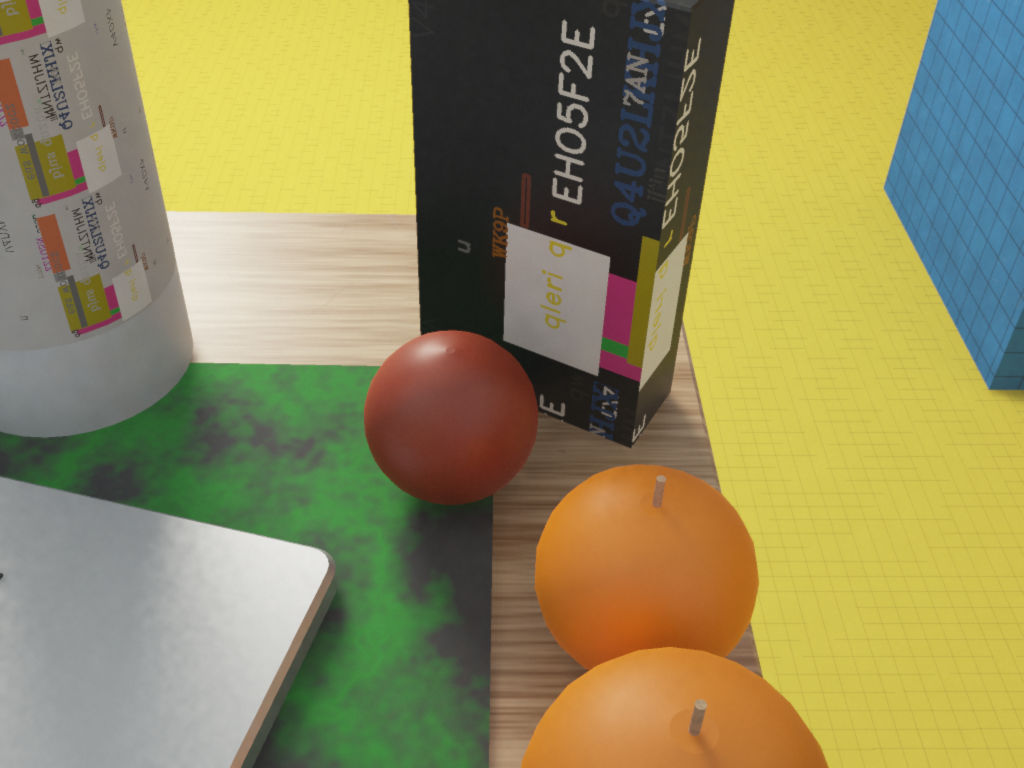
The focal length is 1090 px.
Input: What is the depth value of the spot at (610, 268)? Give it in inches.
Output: Around 13.9 inches.
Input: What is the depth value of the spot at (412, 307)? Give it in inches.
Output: Around 18.0 inches.
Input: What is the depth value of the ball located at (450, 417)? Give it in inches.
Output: Around 13.1 inches.
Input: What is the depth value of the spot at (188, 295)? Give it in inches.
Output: Around 18.1 inches.
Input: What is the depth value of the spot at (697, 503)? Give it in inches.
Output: Around 11.8 inches.
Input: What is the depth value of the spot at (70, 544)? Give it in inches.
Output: Around 13.3 inches.
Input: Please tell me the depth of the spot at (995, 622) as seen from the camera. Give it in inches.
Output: Around 51.2 inches.
